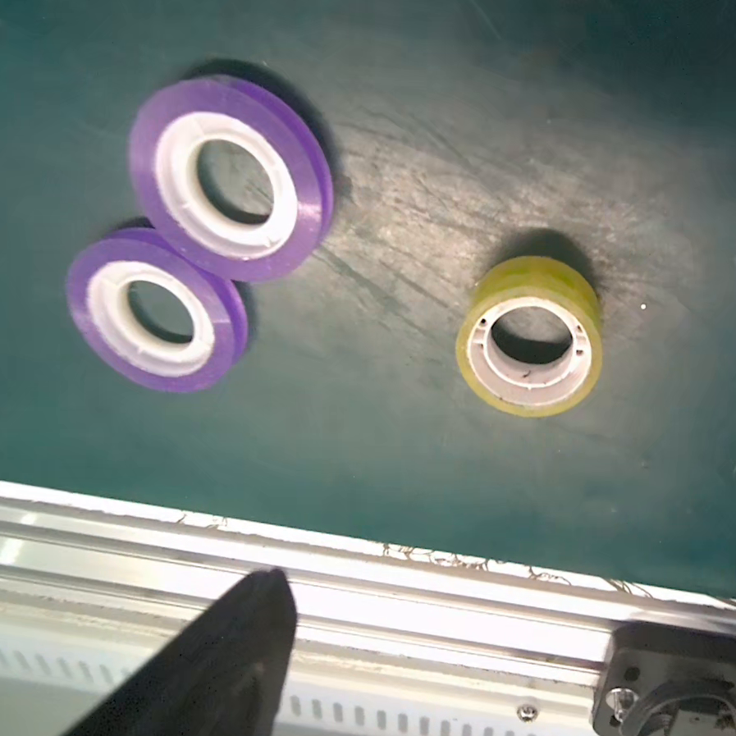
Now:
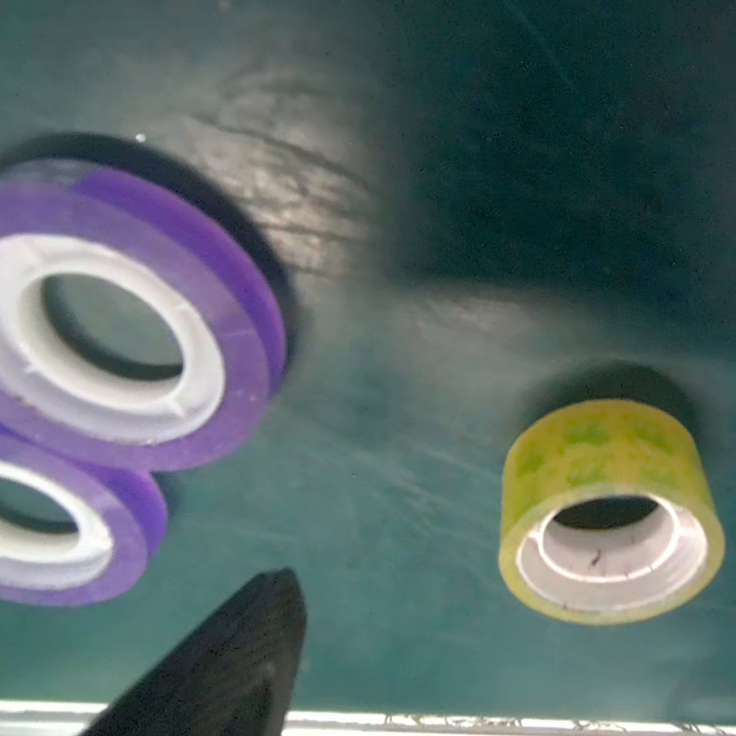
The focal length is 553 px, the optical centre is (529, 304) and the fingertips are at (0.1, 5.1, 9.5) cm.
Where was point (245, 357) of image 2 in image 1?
[310, 202]
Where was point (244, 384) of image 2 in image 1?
[307, 219]
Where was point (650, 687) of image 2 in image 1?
[583, 541]
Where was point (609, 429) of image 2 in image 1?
[531, 267]
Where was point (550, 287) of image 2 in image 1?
[496, 172]
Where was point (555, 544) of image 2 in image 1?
[496, 353]
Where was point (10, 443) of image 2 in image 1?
[166, 256]
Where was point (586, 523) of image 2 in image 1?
[521, 356]
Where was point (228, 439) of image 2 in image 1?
[294, 259]
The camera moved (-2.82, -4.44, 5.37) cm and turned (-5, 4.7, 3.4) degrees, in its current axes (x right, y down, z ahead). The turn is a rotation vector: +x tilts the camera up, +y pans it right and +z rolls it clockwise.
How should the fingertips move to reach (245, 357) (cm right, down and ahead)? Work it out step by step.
Same point in image 1: (310, 202)
Lens distortion: small
Without the rotation = (310, 202) rotated by (5, -4.7, -3.4) degrees = (243, 162)
Shift in y = 162 − 357 = -195 px
Pixels from centre = 162 − 304 = -142 px
Depth = (focal length × move down − pixels from centre × move ahead) / shift = (553 × (-4.44) − (-142) × 5.37) / (-195) = (-2455.32 − (-762.54)) / (-195) = -1692.78 / (-195) = 8.7 cm
Right of the camera = (x − centre x) × depth / focal length = (245 − 529) × 8.7 / 553 = -4.5 cm
Down from the camera = (y − centre y) × depth / focal length = (357 − 304) × 8.7 / 553 = 0.8 cm
From the fingertips = (right, down, depth) − fingertips = (-4.5, 0.8, 8.7) − (0.1, 5.1, 9.5) = (-4.6, -4.3, -0.8) cm
Would closing now pinch that exact spot? no
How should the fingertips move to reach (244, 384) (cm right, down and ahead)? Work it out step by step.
Same point in image 1: (307, 219)
Lens distortion: small
Without the rotation = (307, 219) rotated by (5, -4.7, -3.4) degrees = (242, 180)
Shift in y = 180 − 384 = -204 px
Pixels from centre = 180 − 304 = -124 px
Depth = (focal length × move down − pixels from centre × move ahead) / shift = (553 × (-4.44) − (-124) × 5.37) / (-204) = (-2455.32 − (-665.88)) / (-204) = -1789.44 / (-204) = 8.8 cm
Right of the camera = (x − centre x) × depth / focal length = (244 − 529) × 8.8 / 553 = -4.5 cm
Down from the camera = (y − centre y) × depth / focal length = (384 − 304) × 8.8 / 553 = 1.3 cm
From the fingertips = (right, down, depth) − fingertips = (-4.5, 1.3, 8.8) − (0.1, 5.1, 9.5) = (-4.6, -3.8, -0.7) cm
Would closing now pinch that exact spot? no
